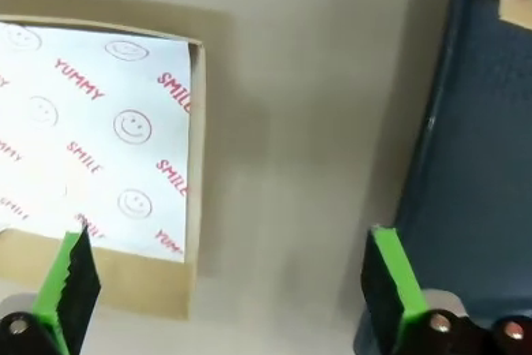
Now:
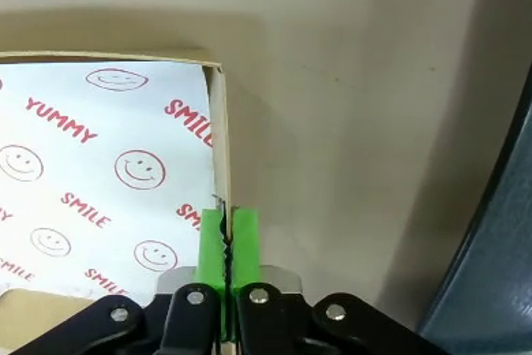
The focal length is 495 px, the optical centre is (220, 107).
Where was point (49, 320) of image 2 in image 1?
hidden
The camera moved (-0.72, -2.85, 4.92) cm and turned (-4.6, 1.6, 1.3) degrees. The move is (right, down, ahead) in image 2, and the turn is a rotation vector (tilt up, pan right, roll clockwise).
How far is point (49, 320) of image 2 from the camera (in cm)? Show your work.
Same point in image 1: hidden, so can't triangulate
Estimated depth ≈ 20.2 cm
